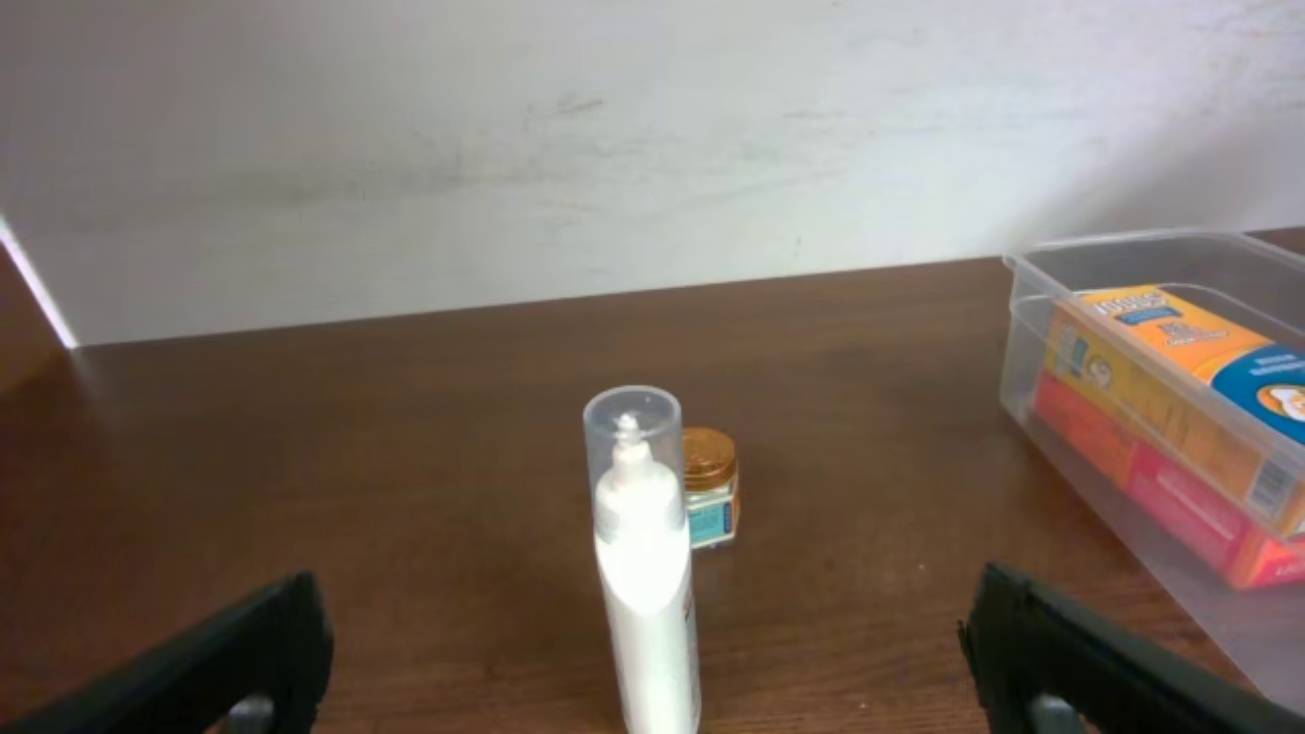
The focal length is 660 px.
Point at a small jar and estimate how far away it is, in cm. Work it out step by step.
Pixel: (708, 447)
Edge pixels: (708, 430), (714, 546)
Size in pixels = √((714 - 708)² + (546 - 430)²) = 116 px
True size ≈ 5.9 cm
Depth = focal length × true size / size in pixels = 660 × 5.9 / 116 = 33.6 cm
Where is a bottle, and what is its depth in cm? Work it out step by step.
Pixel: (633, 414)
Edge pixels: (599, 564), (690, 558)
Size in pixels = √((690 - 599)² + (564 - 558)²) = 91 px
True size ≈ 2.8 cm
Depth = focal length × true size / size in pixels = 660 × 2.8 / 91 = 20.3 cm
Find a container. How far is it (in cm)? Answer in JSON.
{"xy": [1167, 435], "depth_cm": 28.1}
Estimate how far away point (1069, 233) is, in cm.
62.6
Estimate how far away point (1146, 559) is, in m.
0.301
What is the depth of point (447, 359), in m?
0.544
